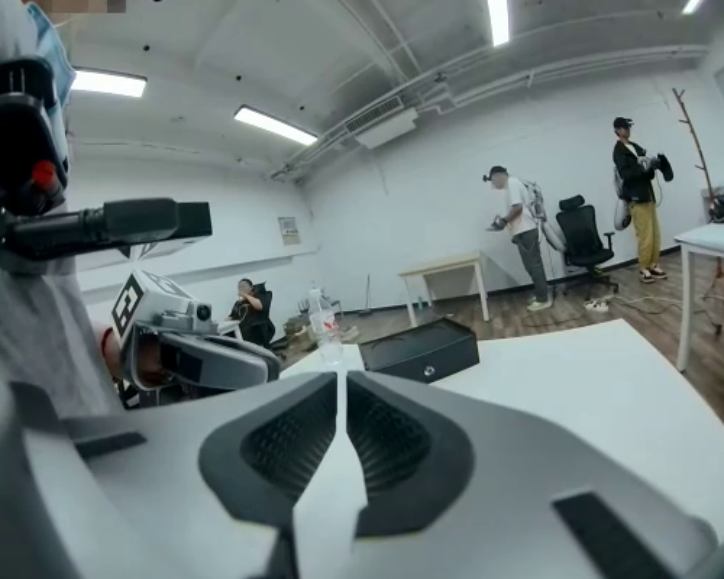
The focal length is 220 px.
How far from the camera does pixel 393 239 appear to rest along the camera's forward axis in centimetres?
360.0

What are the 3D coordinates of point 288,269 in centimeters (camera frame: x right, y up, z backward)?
(-129.8, 33.7, -371.4)

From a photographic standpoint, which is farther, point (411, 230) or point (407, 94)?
point (411, 230)

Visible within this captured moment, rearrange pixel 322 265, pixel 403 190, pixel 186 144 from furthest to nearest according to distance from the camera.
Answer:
pixel 322 265 > pixel 403 190 > pixel 186 144

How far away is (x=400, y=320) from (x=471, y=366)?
2.89 metres

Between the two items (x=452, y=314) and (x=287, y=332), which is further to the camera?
(x=287, y=332)

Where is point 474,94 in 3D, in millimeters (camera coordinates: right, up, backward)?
(1503, 2405, -1998)

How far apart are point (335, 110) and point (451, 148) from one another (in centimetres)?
186.4

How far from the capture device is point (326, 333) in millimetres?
595

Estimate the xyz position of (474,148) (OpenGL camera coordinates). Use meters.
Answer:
(1.697, 2.014, -2.651)

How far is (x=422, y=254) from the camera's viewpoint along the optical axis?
3439mm

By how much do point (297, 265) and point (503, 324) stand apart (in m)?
3.31

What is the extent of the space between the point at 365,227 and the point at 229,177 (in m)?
2.44

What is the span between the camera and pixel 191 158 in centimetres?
210.3

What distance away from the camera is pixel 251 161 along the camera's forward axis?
2.77m

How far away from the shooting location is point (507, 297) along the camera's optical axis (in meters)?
2.82

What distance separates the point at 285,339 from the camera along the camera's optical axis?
3.31m

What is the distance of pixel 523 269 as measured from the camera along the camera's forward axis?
2798 millimetres

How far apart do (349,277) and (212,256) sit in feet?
8.07

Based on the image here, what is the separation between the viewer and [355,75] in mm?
1775

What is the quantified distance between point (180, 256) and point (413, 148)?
12.240 feet

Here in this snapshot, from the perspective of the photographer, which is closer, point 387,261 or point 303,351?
point 303,351

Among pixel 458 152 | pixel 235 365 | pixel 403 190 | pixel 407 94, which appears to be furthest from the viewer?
pixel 403 190
